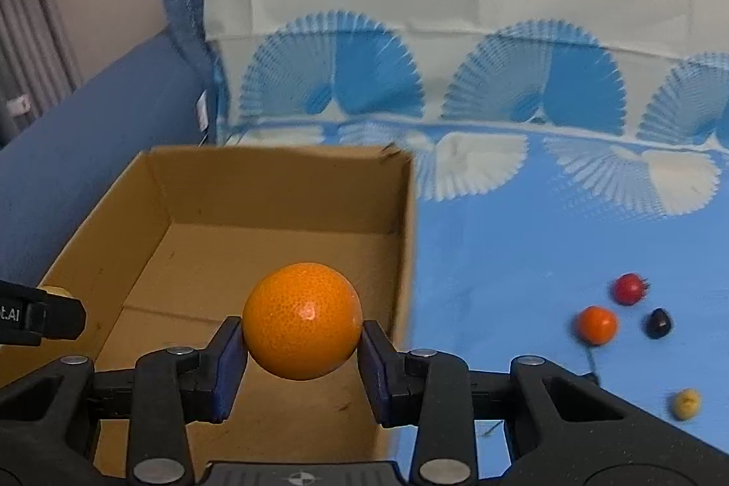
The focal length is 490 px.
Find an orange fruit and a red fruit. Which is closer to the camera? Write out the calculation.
Orange fruit: at (302, 315), depth ~ 12.7 cm
Red fruit: at (630, 289), depth ~ 39.3 cm
Depths: 12.7 < 39.3
Closer: orange fruit
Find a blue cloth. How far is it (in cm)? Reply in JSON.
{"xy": [21, 210], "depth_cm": 42.6}
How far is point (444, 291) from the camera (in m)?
0.467
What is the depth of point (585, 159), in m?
0.573
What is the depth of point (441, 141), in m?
0.651
